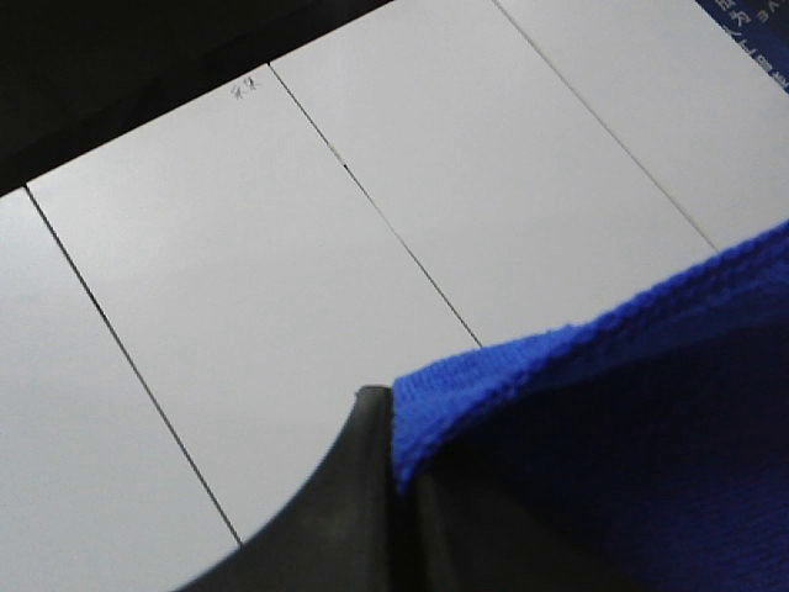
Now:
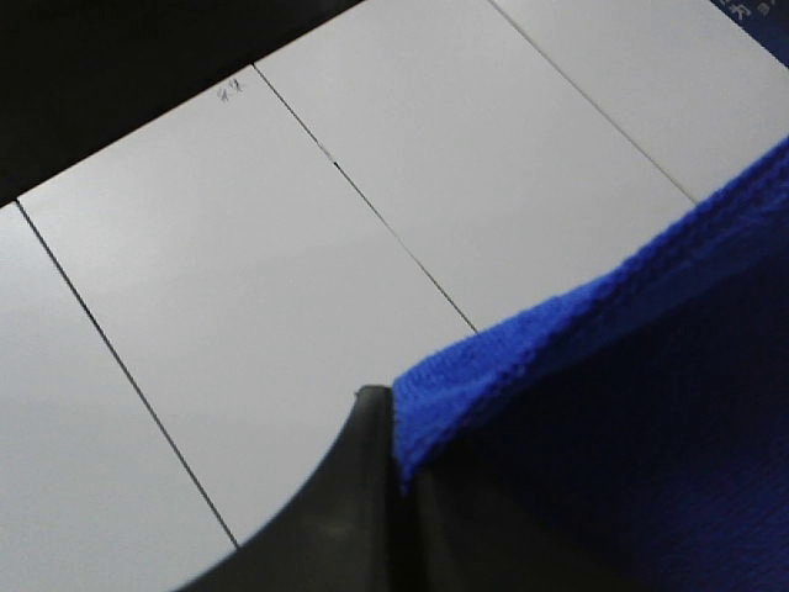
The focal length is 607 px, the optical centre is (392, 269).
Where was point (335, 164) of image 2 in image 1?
[345, 166]
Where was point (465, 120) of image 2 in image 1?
[474, 129]
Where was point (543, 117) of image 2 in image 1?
[550, 131]
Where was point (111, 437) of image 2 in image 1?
[115, 426]
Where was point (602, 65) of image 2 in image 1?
[610, 82]
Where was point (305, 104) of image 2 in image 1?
[317, 103]
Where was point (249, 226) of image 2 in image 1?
[258, 223]
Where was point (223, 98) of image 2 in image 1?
[237, 95]
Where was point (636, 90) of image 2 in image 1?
[642, 109]
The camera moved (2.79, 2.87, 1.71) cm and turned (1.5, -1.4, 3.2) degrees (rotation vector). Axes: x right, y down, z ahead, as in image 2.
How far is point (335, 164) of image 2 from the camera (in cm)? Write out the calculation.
Same point in image 1: (345, 166)
Lens distortion: small
Without the rotation = (345, 166) rotated by (-1.5, 1.4, -3.2) degrees = (355, 185)
Parallax in y = 185 - 164 = 21 px
Pixels from centre = 185 - 269 = -84 px
Depth = (focal length × move down - pixels from centre × move ahead) / parallax = (607 × 2.87 - (-84) × 1.71) / 21 = (1742.09 - (-143.64)) / 21 = 1885.73 / 21 = 89.8 cm
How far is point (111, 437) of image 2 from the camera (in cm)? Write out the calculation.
Same point in image 1: (115, 426)
Lens distortion: small
Without the rotation = (115, 426) rotated by (-1.5, 1.4, -3.2) degrees = (140, 456)
Parallax in x = 140 - 111 = 29 px
Pixels from centre = 140 - 392 = -252 px
Depth = (focal length × move right - pixels from centre × move ahead) / parallax = (607 × 2.79 - (-252) × 1.71) / 29 = (1693.53 - (-430.92)) / 29 = 2124.45 / 29 = 73.3 cm
